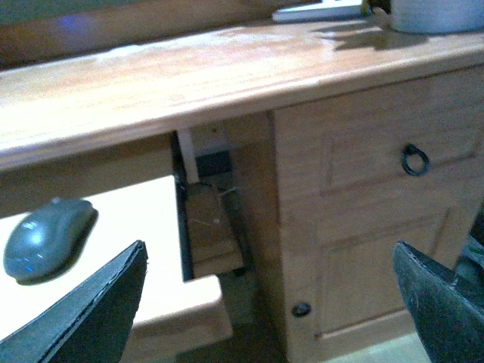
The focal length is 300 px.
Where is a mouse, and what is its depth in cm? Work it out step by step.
Pixel: (49, 238)
Edge pixels: (16, 279), (74, 199)
Apparent size = √((74 − 16)² + (279 − 199)²) = 99 px
Actual size ≈ 8.0 cm
Depth = focal length × actual size / apparent size = 300 × 8.0 / 99 = 24.2 cm
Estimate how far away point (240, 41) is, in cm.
54.4
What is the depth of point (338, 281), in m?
0.58
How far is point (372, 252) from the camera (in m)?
0.55
